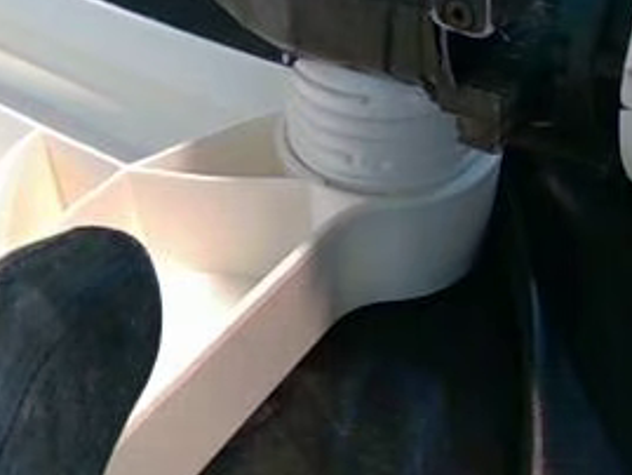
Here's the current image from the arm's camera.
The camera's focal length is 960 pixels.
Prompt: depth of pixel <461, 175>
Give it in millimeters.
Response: 204 mm

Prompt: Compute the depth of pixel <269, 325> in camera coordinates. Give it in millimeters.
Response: 187 mm

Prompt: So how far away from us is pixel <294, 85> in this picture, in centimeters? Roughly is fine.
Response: 20 cm

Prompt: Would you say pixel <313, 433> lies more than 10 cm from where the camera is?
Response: yes

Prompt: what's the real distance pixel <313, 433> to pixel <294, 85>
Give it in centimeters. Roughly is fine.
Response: 7 cm

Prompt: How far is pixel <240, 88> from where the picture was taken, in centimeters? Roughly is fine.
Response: 24 cm

